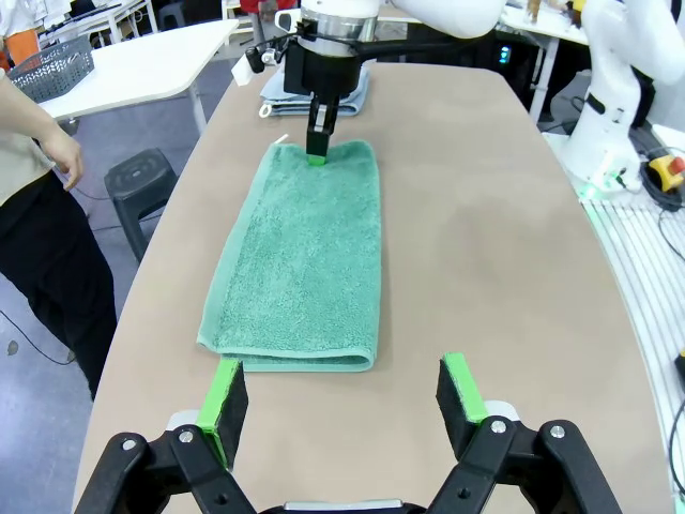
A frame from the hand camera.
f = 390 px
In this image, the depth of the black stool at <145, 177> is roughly 131.2 centimetres.
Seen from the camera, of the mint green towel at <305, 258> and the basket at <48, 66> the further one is the basket.
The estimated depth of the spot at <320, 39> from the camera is 37.1 centimetres.
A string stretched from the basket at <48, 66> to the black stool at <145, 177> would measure 57.3 centimetres.
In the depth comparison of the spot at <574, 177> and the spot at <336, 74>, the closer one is the spot at <336, 74>.
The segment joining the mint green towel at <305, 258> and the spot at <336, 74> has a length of 21.4 centimetres.
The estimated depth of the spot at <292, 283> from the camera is 41.4 centimetres.
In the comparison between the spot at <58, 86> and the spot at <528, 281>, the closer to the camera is the spot at <528, 281>.
